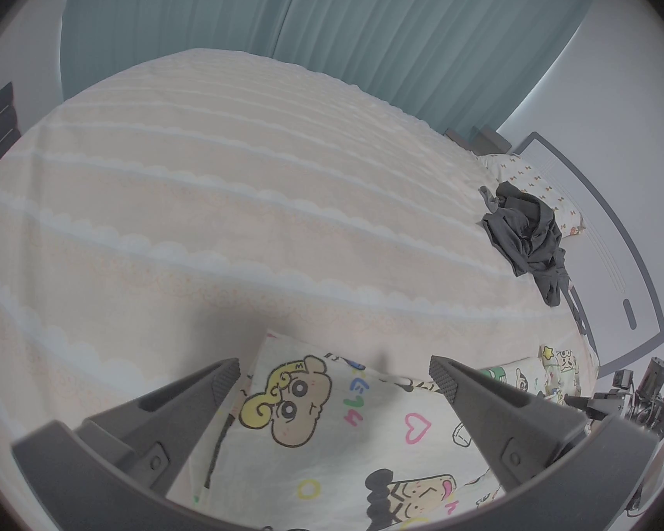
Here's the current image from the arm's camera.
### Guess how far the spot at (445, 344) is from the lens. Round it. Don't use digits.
Sixteen centimetres.

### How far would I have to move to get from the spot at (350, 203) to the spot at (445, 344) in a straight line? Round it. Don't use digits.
Sixteen centimetres.

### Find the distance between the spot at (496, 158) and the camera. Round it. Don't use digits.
Ninety centimetres.

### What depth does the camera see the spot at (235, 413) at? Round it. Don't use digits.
Eight centimetres.

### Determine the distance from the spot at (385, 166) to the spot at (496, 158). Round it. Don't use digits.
One hundred eighteen centimetres.

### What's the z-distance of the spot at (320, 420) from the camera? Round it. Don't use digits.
Nine centimetres.

